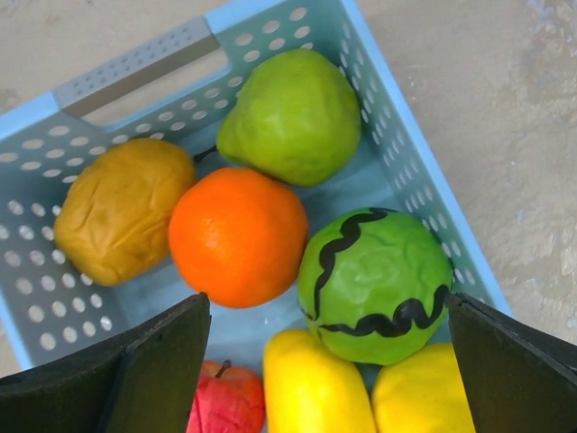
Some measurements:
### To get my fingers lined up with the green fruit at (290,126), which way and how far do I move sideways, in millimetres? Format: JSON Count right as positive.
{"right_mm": -19}

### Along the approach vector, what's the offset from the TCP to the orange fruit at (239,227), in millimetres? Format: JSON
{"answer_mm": 60}

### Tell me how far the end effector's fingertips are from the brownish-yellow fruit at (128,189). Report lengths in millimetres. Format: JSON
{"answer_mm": 138}

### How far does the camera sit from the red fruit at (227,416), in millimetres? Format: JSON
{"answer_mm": 213}

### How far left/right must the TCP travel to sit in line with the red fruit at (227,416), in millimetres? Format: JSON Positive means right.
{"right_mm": -52}

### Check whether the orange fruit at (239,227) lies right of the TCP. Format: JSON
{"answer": false}

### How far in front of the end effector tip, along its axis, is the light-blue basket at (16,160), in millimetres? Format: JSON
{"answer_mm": 89}

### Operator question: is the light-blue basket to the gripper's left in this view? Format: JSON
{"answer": true}

